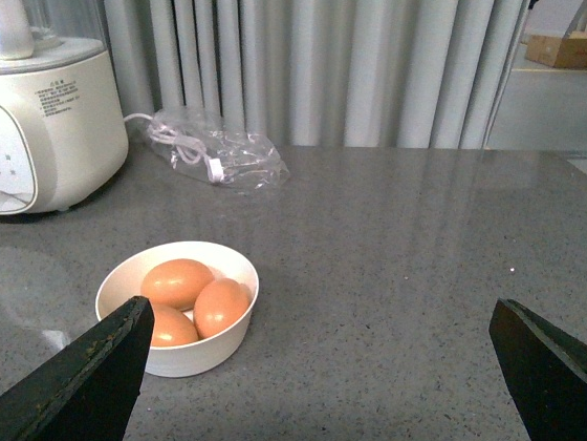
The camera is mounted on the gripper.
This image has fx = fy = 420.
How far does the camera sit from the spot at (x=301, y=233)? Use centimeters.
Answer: roughly 46.7 cm
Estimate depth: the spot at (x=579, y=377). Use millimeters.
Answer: roughly 75 mm
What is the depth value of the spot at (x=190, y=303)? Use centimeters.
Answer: roughly 32.9 cm
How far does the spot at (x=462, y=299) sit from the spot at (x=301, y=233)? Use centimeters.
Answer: roughly 17.8 cm
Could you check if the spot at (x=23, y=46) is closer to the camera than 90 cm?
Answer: yes
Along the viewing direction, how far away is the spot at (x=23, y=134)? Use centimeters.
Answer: roughly 39.7 cm
